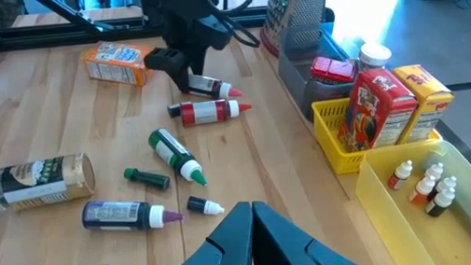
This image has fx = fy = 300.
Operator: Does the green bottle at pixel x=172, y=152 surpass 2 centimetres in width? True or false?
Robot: True
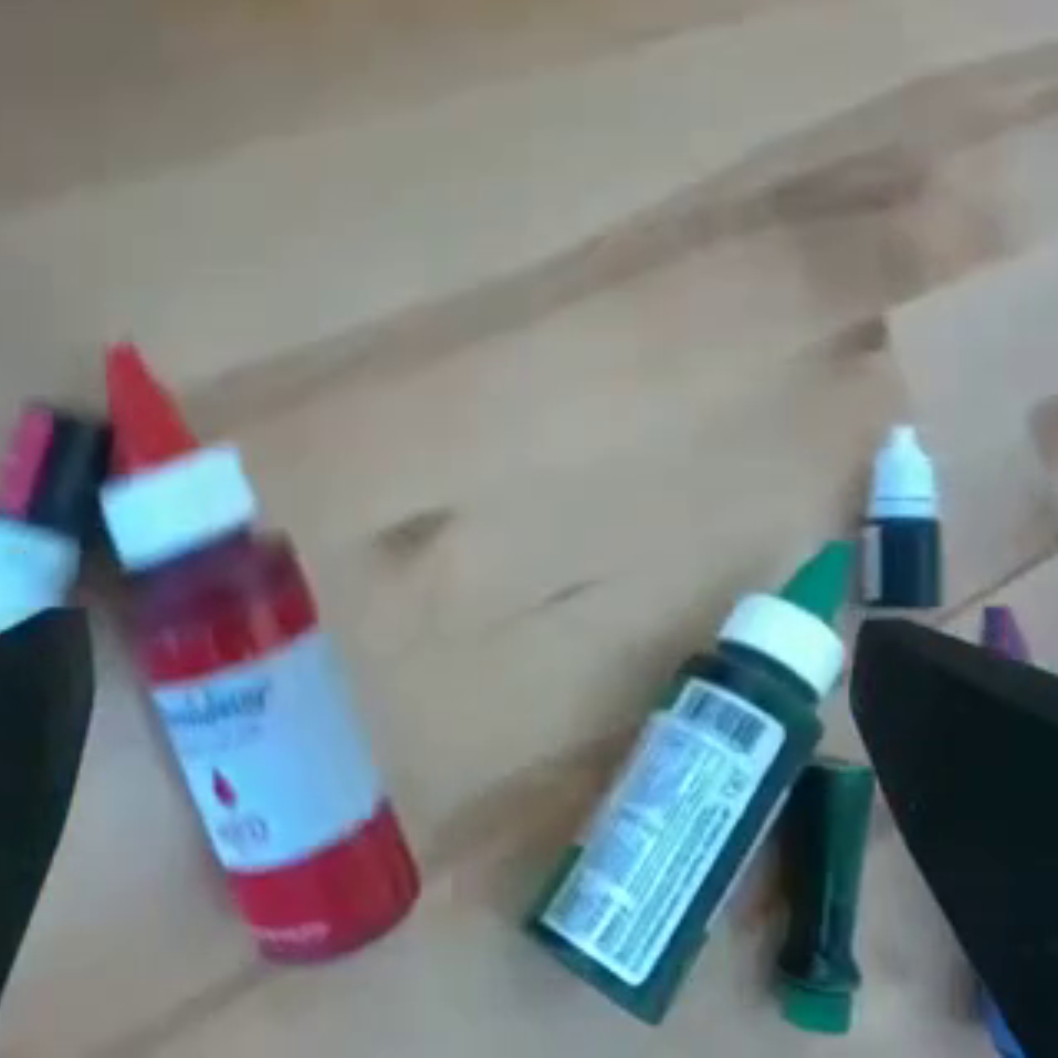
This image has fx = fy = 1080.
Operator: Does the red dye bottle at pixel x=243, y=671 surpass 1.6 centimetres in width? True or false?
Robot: True
